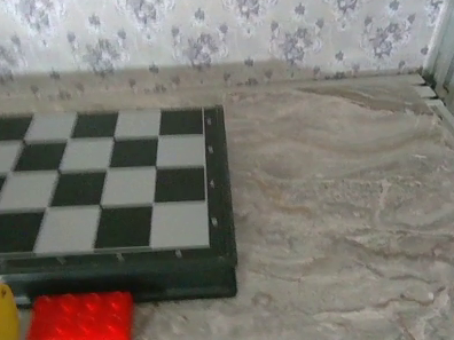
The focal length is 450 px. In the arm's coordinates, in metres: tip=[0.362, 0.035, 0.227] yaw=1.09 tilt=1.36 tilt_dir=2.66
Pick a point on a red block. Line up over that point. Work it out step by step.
Red block: pixel (80, 321)
Where the gripper would land: below the image
Offset right in the image ≈ -0.100 m
Offset up in the image ≈ 0.103 m
Image right, in the arm's axes = (cos(yaw), sin(yaw)) = (cos(1.09), sin(1.09)) = (0.462, 0.887)
Image up, in the arm's axes = (-sin(yaw), cos(yaw)) = (-0.887, 0.462)
Move = offset right × image right + offset up × image up = -0.100 × (0.462, 0.887) + 0.103 × (-0.887, 0.462) = (-0.138, -0.041) m
New position = tip + move = (0.362, 0.035) + (-0.138, -0.041) = (0.224, -0.006) m
Distance to move = √((-0.138)² + (-0.041)²) = 0.144 m
Lined up before the move (within 0.02 m)? 0.144 ≥ 0.02, so no
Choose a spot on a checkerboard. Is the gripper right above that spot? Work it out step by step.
Checkerboard: pixel (48, 191)
Where the gripper would land: below the image
Offset right in the image ≈ -0.145 m
Offset up in the image ≈ 0.198 m
Image right, in the arm's axes = (cos(yaw), sin(yaw)) = (cos(1.09), sin(1.09)) = (0.462, 0.887)
Image up, in the arm's axes = (-sin(yaw), cos(yaw)) = (-0.887, 0.462)
Move = offset right × image right + offset up × image up = -0.145 × (0.462, 0.887) + 0.198 × (-0.887, 0.462) = (-0.243, -0.037) m
New position = tip + move = (0.362, 0.035) + (-0.243, -0.037) = (0.119, -0.002) m
Distance to move = √((-0.243)² + (-0.037)²) = 0.246 m
Lined up (within 0.02 m)? 0.246 ≥ 0.02, so no
